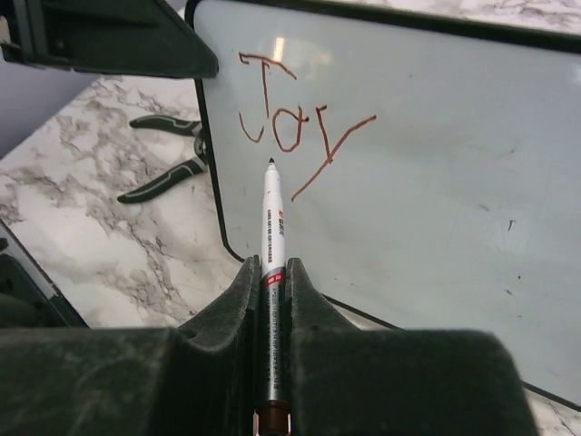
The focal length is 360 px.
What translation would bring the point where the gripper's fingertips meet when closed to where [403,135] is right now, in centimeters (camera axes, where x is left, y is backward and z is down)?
(-6.2, -3.0, -6.2)

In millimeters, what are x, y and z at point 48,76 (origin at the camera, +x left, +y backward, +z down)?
(340, -487, -200)

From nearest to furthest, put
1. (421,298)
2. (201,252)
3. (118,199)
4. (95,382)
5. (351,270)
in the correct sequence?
(95,382) → (421,298) → (351,270) → (201,252) → (118,199)

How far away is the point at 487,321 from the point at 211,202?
0.270 meters

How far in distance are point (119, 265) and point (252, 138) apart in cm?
22.4

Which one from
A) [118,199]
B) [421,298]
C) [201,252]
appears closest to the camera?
[421,298]

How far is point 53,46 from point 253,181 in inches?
5.13

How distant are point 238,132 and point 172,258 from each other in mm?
178

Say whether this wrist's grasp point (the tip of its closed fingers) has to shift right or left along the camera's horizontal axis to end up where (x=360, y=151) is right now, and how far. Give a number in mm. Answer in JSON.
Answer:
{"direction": "right", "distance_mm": 43}

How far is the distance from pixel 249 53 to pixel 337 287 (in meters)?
0.179

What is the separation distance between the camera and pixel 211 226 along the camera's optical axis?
360 mm

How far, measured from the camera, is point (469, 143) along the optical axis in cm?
16.5

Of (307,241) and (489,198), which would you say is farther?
(307,241)

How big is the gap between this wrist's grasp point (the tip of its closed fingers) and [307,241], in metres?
0.113

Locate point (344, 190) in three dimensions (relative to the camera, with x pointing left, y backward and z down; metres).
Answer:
(-0.031, -0.218, -0.019)

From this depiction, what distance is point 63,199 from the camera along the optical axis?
1.346 feet

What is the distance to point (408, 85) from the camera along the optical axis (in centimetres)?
16.3

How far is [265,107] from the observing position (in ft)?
0.672

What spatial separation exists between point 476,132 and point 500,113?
0.013 metres

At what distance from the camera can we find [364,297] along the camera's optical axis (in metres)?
0.274

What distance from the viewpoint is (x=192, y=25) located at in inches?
7.58

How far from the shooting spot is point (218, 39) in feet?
0.625

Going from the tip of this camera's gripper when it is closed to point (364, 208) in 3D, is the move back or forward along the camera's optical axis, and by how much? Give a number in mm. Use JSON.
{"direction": "forward", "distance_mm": 73}

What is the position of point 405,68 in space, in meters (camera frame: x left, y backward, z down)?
(-0.050, -0.158, -0.068)

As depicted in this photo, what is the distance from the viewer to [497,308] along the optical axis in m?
0.214

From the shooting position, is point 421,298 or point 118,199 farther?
point 118,199

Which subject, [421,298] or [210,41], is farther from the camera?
[421,298]
